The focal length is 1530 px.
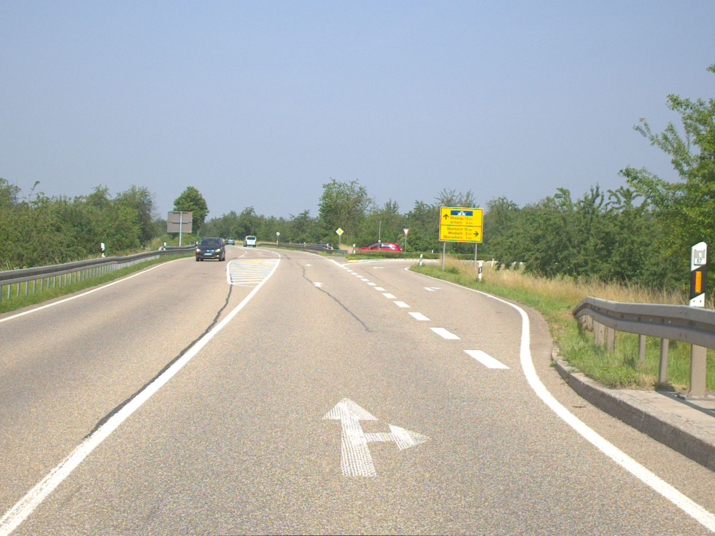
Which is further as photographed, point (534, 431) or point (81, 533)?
point (534, 431)

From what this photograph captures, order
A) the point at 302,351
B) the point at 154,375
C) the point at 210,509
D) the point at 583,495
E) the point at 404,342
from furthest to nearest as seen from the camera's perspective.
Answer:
the point at 404,342 → the point at 302,351 → the point at 154,375 → the point at 583,495 → the point at 210,509

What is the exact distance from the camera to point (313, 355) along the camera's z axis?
19081 mm

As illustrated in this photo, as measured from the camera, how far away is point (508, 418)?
12.8 m

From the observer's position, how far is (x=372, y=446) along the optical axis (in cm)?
1089

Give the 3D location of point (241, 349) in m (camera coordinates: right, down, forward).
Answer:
(-1.50, 1.04, 19.71)

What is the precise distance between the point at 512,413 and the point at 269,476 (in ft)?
13.9

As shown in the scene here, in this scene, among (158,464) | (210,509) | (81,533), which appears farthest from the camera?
(158,464)

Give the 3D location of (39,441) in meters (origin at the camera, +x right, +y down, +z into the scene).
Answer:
(-2.24, 1.22, 10.74)

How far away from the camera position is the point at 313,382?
1568 cm

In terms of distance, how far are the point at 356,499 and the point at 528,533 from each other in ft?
4.05

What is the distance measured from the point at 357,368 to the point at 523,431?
18.0 ft

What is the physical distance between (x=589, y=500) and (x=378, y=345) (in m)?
12.2

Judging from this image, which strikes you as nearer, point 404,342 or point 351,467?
point 351,467

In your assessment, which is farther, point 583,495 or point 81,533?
point 583,495

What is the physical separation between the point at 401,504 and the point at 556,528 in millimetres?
985

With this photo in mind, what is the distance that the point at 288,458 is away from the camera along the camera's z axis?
33.9ft

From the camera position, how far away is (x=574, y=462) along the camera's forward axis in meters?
10.3

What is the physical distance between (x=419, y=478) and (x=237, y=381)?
6.10m

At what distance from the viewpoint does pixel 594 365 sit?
54.0 ft

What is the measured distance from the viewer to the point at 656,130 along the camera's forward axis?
33.0 m

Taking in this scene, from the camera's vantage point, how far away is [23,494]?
8636mm

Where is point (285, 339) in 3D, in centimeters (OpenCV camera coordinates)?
(-102, 102, 2185)
